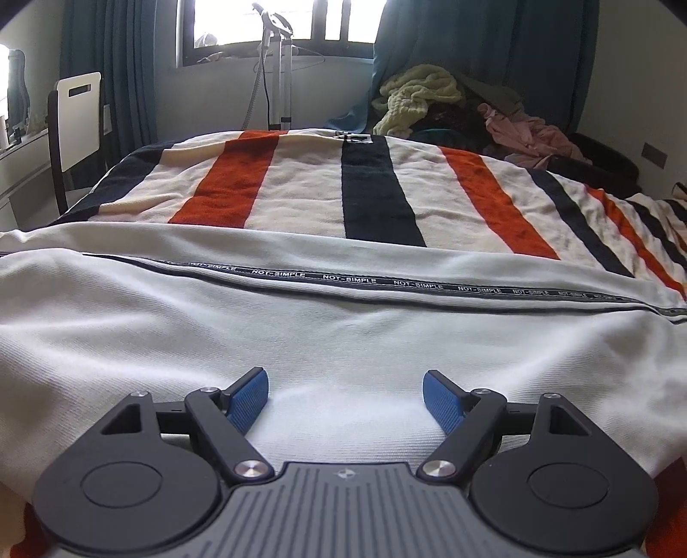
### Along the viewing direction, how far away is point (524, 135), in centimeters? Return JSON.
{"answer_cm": 112}

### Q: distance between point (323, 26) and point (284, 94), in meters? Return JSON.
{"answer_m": 0.50}

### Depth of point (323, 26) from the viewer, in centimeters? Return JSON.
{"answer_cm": 127}

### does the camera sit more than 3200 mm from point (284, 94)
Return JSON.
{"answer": false}

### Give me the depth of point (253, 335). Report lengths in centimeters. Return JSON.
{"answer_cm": 19}

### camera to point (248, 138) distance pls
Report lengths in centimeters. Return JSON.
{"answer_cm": 50}

